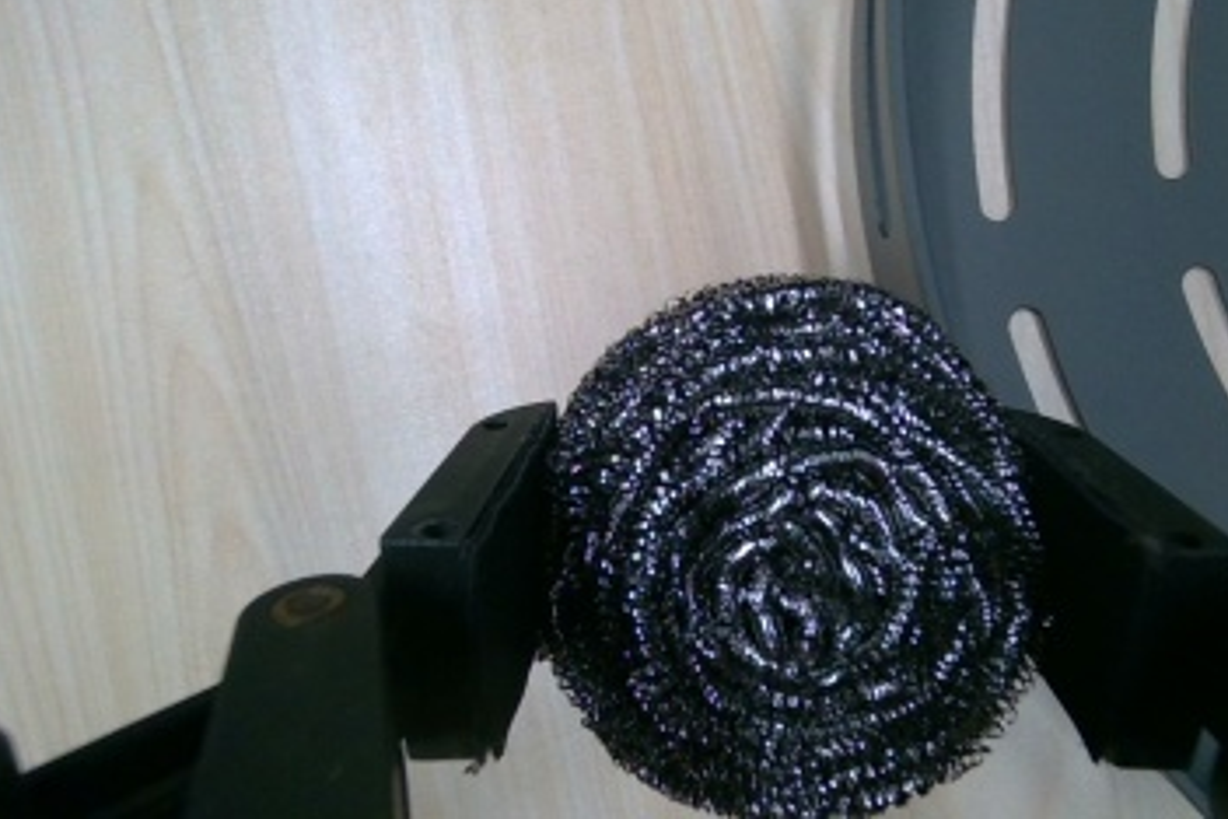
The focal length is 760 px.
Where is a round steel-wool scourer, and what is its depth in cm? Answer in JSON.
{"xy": [792, 638], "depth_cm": 6.7}
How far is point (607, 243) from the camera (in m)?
0.18
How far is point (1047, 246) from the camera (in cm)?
17.3
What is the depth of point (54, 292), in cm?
18.2
